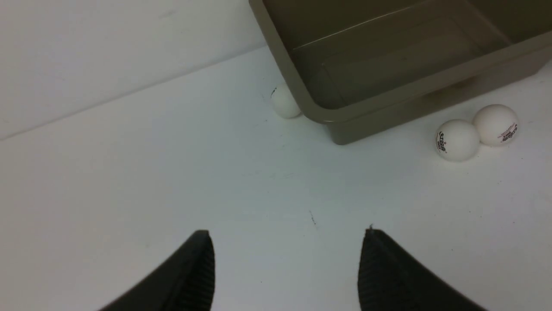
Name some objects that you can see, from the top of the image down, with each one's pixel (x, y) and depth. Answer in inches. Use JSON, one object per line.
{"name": "dark brown plastic bin", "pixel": [358, 69], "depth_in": 18.8}
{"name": "white ping pong ball", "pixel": [284, 104], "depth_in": 17.1}
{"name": "white ping pong ball", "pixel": [496, 125], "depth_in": 14.6}
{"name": "white ping pong ball", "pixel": [456, 140], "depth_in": 14.5}

